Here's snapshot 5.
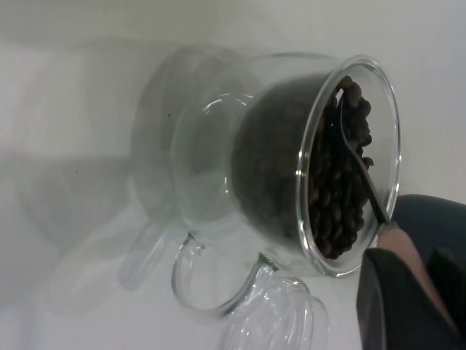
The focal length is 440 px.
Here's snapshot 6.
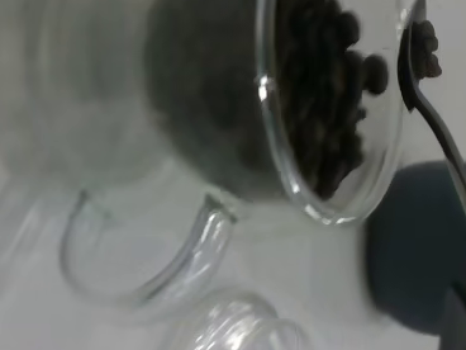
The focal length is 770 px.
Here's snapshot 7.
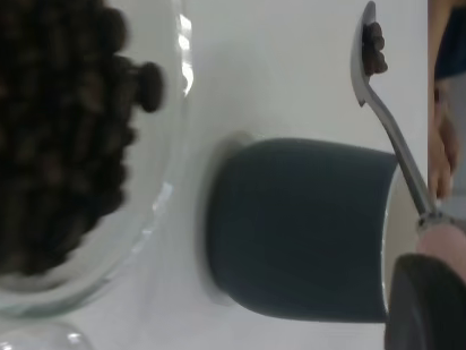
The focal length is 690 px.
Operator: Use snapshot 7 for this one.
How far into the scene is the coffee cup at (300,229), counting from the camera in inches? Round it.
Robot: 13
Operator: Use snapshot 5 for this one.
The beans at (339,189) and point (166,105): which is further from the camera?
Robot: point (166,105)
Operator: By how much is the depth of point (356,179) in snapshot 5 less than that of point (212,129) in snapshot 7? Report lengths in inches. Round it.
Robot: 7
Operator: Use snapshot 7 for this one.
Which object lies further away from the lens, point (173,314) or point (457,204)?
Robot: point (457,204)
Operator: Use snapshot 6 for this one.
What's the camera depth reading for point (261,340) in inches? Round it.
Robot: 13
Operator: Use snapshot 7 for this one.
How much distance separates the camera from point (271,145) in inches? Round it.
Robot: 14
